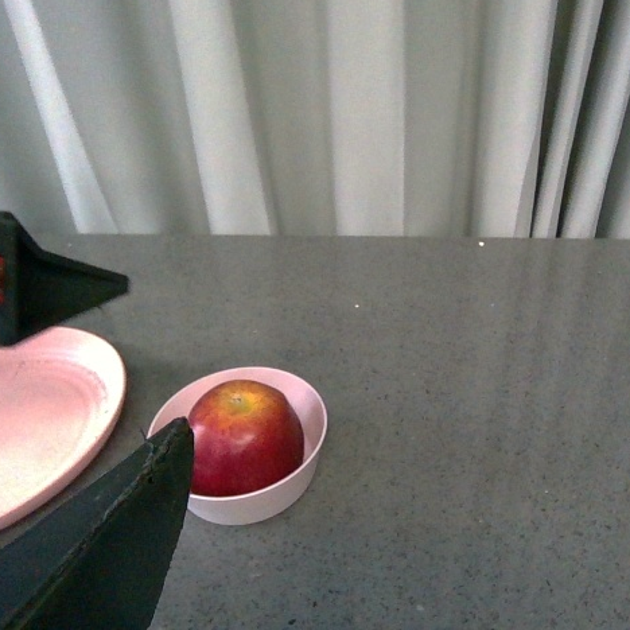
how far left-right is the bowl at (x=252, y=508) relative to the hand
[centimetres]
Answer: 8.0 left
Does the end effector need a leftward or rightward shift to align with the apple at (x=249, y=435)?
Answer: left
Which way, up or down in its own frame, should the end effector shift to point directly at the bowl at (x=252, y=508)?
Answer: down
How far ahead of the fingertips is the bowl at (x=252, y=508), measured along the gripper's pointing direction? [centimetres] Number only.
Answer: 14.5
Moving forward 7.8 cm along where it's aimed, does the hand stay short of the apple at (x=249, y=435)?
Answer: yes
